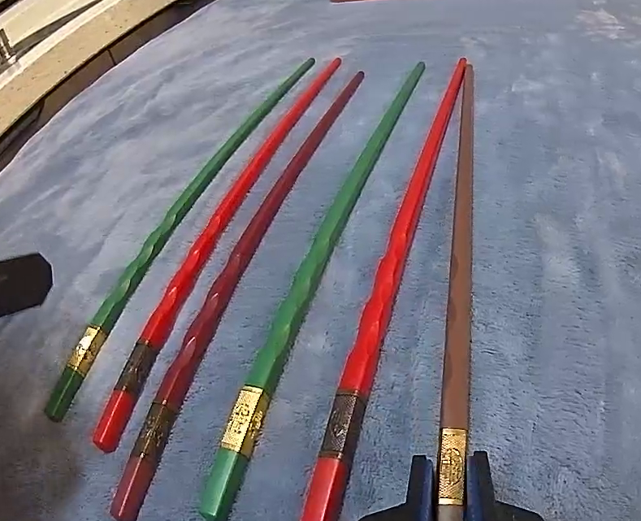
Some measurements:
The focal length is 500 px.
Along the camera's viewing axis, the spot at [150, 242] is twenty-two centimetres out.
Looking through the camera, the spot at [453, 70] is about twenty-five centimetres away.
Out of the spot at [624, 272] and the spot at [563, 465], closest to the camera is the spot at [563, 465].
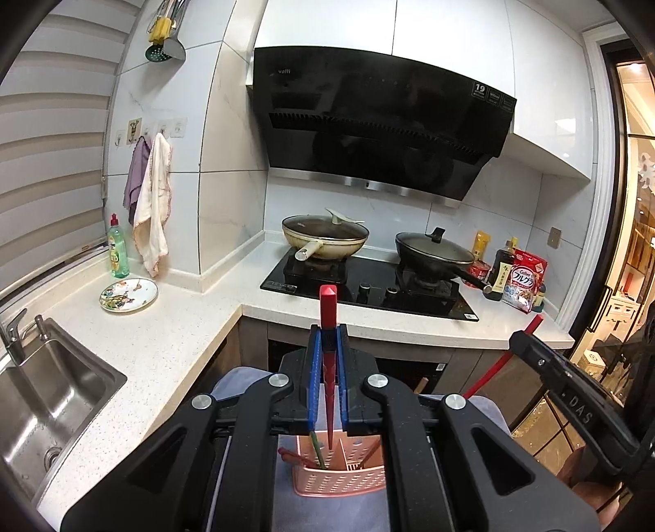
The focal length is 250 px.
Along the camera's viewing axis, the spot at [421, 378] is seventy-seven centimetres out.
Looking through the camera, the spot at [185, 235] is about sixty-five centimetres away.
Out of the spot at [190, 312] and the spot at [479, 215], closest to the camera is the spot at [190, 312].
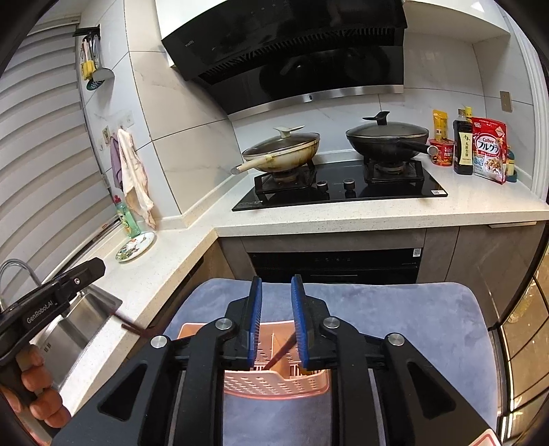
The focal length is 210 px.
Along the camera's viewing axis, the spot at [300, 197] is seventy-four centimetres out.
Looking through the camera, the spot at [383, 114] is about sixty centimetres away.
Out of the spot at [118, 135] and the spot at [413, 296], closest to the camera is the spot at [413, 296].
